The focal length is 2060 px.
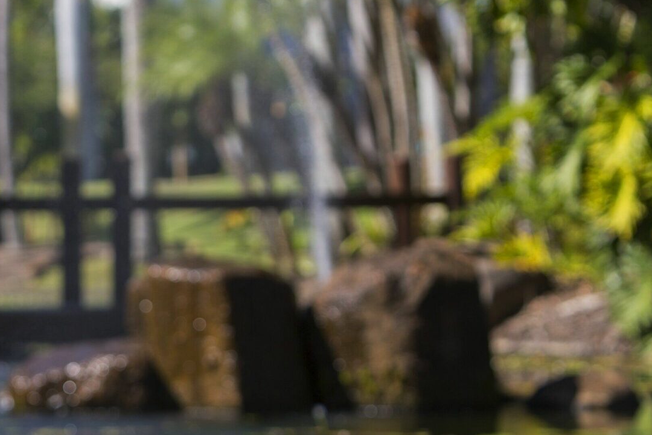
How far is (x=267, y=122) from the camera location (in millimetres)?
65917

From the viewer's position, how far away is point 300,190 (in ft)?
174

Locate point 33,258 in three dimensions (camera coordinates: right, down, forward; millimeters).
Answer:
(-5126, 719, 35920)

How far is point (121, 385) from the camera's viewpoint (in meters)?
14.1

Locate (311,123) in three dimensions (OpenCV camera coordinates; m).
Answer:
(-0.26, -1.70, 37.54)

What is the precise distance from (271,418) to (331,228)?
45.3 feet

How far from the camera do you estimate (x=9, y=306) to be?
77.8 feet

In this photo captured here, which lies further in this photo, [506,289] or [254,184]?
[254,184]

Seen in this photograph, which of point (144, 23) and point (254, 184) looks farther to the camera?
point (254, 184)

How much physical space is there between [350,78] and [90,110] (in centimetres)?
641

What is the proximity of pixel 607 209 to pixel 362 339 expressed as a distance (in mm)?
4445

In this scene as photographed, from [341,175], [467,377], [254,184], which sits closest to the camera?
[467,377]

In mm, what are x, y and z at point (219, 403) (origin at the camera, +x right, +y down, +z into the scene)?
(-723, 1263, 13989)

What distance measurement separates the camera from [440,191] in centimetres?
2357

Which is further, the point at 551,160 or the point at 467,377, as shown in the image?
the point at 551,160

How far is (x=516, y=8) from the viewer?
18.9m

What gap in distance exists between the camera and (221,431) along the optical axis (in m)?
13.0

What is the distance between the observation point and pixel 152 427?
13.2 meters

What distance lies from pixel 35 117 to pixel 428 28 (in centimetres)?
4700

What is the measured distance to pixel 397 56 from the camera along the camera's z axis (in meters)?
27.0

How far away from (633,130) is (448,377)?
440 cm

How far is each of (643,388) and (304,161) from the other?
43454 mm

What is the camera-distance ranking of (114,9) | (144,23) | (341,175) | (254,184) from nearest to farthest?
1. (341,175)
2. (144,23)
3. (254,184)
4. (114,9)
